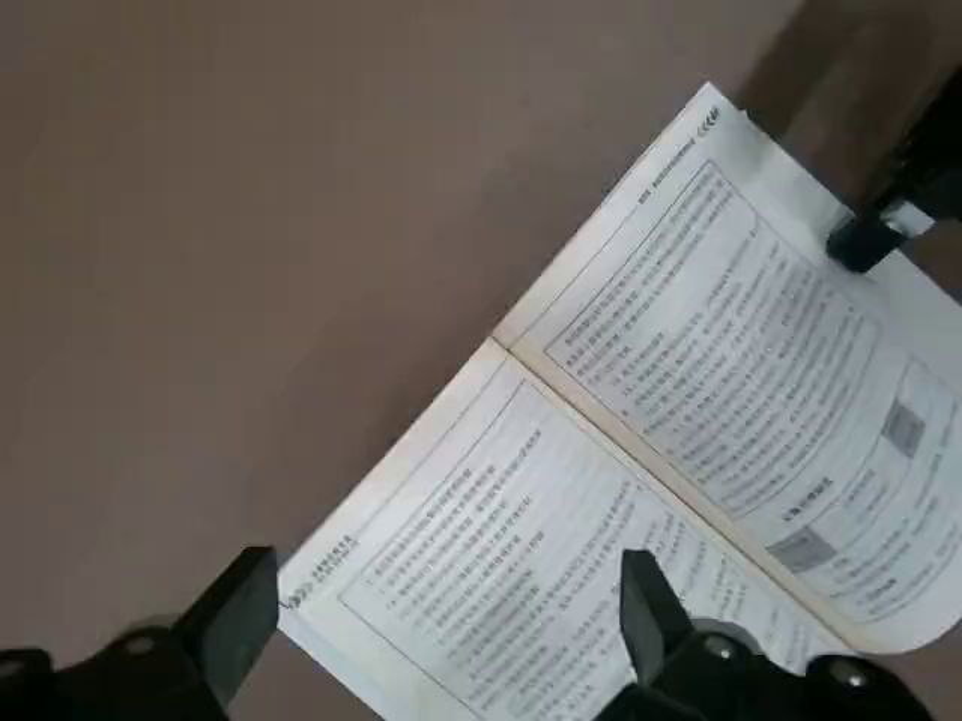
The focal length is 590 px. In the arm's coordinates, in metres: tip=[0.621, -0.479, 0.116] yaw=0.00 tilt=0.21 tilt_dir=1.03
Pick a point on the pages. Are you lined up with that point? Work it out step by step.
Pages: at (677, 436)
Spot straight below the gripper: (445, 504)
Error right in the picture ≈ 0.102 m
Error up in the picture ≈ 0.025 m
Picture right, in the arm's axes = (cos(yaw), sin(yaw)) = (cos(0.00), sin(0.00)) = (1.000, 0.000)
Picture up, in the arm's axes = (-sin(yaw), cos(yaw)) = (0.000, 1.000)
Move = error right × picture right + error up × picture up = 0.102 × (1.000, 0.000) + 0.025 × (0.000, 1.000) = (0.102, 0.025) m
Target = tip + move = (0.621, -0.479) + (0.102, 0.025) = (0.723, -0.454) m
Length of the move = √(0.102² + 0.025²) = 0.105 m
Lined up (within 0.02 m)? 0.105 ≥ 0.02, so no
